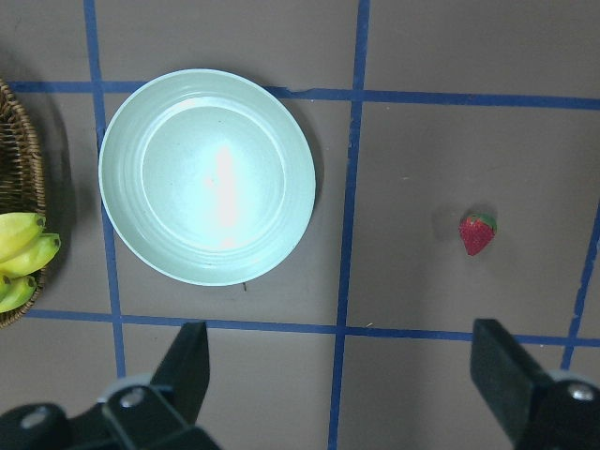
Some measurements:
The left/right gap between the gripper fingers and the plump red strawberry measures 13.8 cm right.
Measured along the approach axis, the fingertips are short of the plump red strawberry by 24.3 cm.
